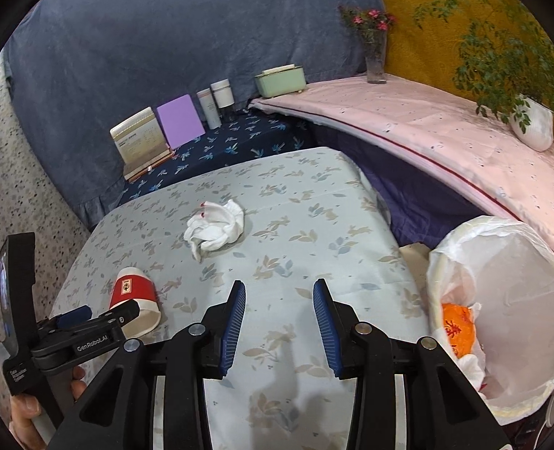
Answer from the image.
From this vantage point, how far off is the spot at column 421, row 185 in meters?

0.480 metres

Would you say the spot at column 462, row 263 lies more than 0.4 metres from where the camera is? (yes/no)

no

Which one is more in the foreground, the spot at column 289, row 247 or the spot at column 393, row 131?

the spot at column 289, row 247

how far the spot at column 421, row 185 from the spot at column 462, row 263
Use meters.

0.360 metres

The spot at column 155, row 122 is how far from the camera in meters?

0.783 metres

